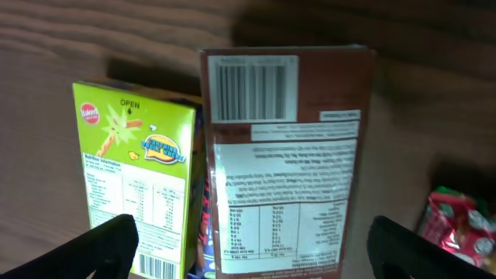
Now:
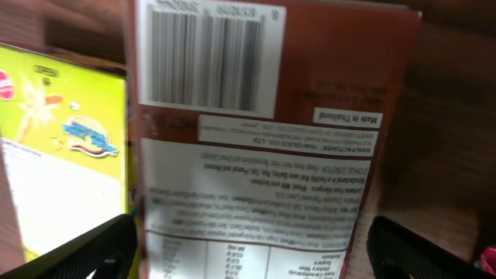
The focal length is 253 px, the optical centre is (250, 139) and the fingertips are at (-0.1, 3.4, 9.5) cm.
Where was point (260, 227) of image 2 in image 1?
[293, 191]
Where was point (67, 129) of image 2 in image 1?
[145, 144]
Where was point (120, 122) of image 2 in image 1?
[189, 138]
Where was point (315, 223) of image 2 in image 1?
[327, 183]
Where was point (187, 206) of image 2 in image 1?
[246, 184]
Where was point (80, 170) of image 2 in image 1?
[153, 174]
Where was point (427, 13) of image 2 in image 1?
[380, 50]
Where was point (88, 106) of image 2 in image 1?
[163, 127]
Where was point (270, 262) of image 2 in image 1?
[300, 214]
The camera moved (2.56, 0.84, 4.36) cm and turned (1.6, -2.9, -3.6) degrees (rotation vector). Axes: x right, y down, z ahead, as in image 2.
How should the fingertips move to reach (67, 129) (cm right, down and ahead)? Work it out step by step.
In image 1: (145, 144)
Lens distortion: small
Corrected for the turn = (145, 144) rotated by (-1.6, 2.9, 3.6) degrees = (159, 145)
Parallax in x = 159 - 67 = 92 px
Pixels from centre = 159 - 250 = -91 px
Depth = (focal length * move right - pixels from centre * move ahead) / parallax = (253 * 2.56 - (-91) * 4.36) / 92 = (647.68 - (-396.76)) / 92 = 1044.44 / 92 = 11.4 cm
Right of the camera = (x - centre x) * depth / focal length = (67 - 250) * 11.4 / 253 = -8.2 cm
Down from the camera = (y - centre y) * depth / focal length = (129 - 139) * 11.4 / 253 = -0.5 cm
Offset = (right, down, depth) - fingertips = (-8.2, -0.5, 11.4) - (-0.1, 3.4, 9.5) = (-8.1, -3.9, 1.9) cm
Between the fingers? no
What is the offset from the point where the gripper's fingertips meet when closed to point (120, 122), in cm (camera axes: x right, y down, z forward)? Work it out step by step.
In image 1: (189, 138)
Lens distortion: small
Corrected for the turn = (189, 138) rotated by (-1.6, 2.9, 3.6) degrees = (202, 142)
Parallax in x = 202 - 120 = 82 px
Pixels from centre = 202 - 250 = -48 px
Depth = (focal length * move right - pixels from centre * move ahead) / parallax = (253 * 2.56 - (-48) * 4.36) / 82 = (647.68 - (-209.28)) / 82 = 856.96 / 82 = 10.5 cm
Right of the camera = (x - centre x) * depth / focal length = (120 - 250) * 10.5 / 253 = -5.4 cm
Down from the camera = (y - centre y) * depth / focal length = (122 - 139) * 10.5 / 253 = -0.7 cm
Offset = (right, down, depth) - fingertips = (-5.4, -0.7, 10.5) - (-0.1, 3.4, 9.5) = (-5.3, -4.1, 1.0) cm
Between the fingers? no
